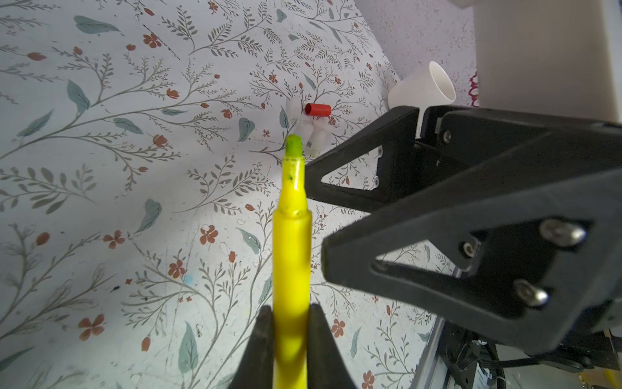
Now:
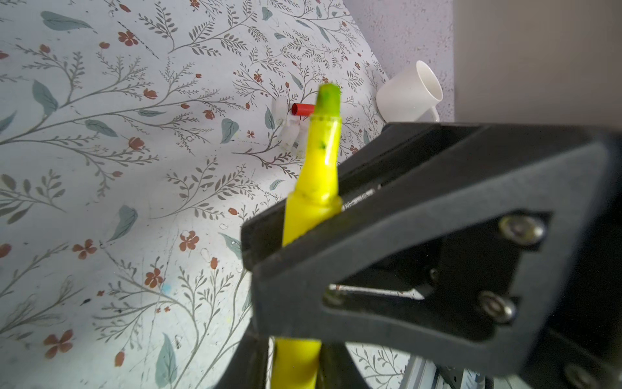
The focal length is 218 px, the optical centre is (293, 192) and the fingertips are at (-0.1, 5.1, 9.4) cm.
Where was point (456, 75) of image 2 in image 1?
[478, 74]
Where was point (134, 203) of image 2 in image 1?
[159, 197]
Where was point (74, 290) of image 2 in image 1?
[104, 277]
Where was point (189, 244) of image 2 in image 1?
[209, 238]
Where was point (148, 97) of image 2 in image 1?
[171, 96]
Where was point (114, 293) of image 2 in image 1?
[141, 282]
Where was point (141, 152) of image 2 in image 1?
[164, 149]
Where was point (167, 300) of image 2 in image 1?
[189, 291]
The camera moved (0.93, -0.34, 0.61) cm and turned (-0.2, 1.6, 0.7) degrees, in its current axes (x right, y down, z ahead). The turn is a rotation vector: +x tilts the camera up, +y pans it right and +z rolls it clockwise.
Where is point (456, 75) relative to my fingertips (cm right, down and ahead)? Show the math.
In image 1: (478, 74)
Lens distortion: small
Corrected for the turn = (478, 74) rotated by (0.2, -1.6, -0.7) degrees = (467, 74)
Shift in x = 467 − 456 = 11 px
Pixels from centre = 467 − 293 = 174 px
Depth = (focal length × move right − pixels from centre × move ahead) / shift = (218 × 0.93 − 174 × 0.61) / 11 = (202.74 − 106.14) / 11 = 96.6 / 11 = 8.8 cm
Right of the camera ≈ 6.6 cm
Down from the camera ≈ -4.4 cm
Offset = (right, down, depth) − fingertips = (6.6, -4.4, 8.8) − (-0.1, 5.1, 9.4) = (6.7, -9.5, -0.6) cm
Between the fingers? no
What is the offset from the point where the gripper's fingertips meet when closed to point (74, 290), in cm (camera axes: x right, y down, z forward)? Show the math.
In image 1: (104, 277)
Lens distortion: small, but non-square pixels can throw off triangulation
Depth ≈ 14.9 cm
Right of the camera ≈ -15.0 cm
Down from the camera ≈ 6.3 cm
Offset = (right, down, depth) − fingertips = (-15.0, 6.3, 14.9) − (-0.1, 5.1, 9.4) = (-14.9, 1.2, 5.5) cm
Between the fingers? no
